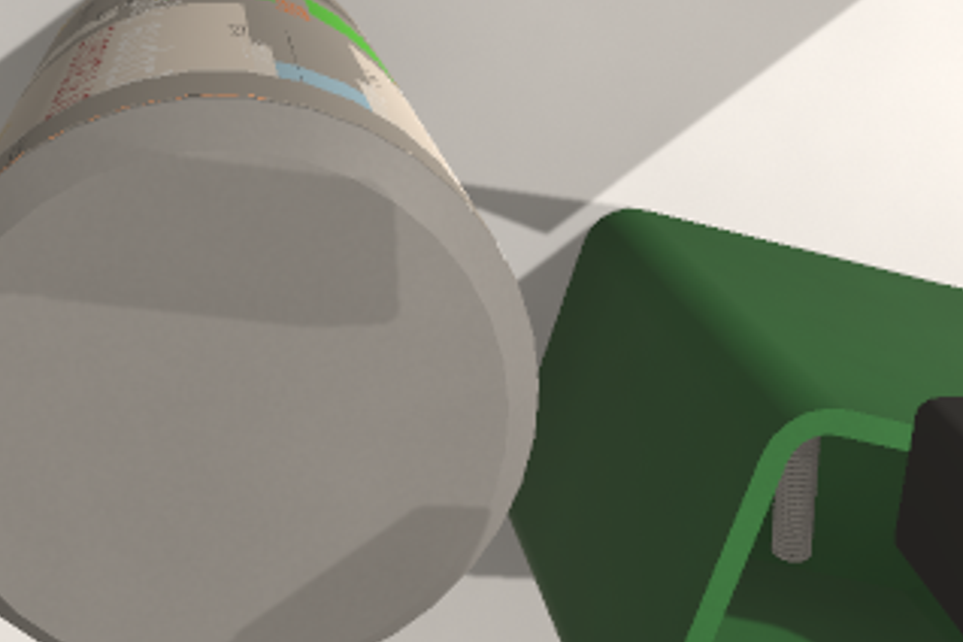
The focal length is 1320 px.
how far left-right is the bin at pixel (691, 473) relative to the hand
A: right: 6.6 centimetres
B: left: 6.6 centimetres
A
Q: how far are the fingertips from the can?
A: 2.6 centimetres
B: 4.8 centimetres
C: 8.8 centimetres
A
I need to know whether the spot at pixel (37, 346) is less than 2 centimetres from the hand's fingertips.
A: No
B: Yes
A
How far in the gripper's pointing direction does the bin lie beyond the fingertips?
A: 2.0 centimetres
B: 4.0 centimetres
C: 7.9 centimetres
C
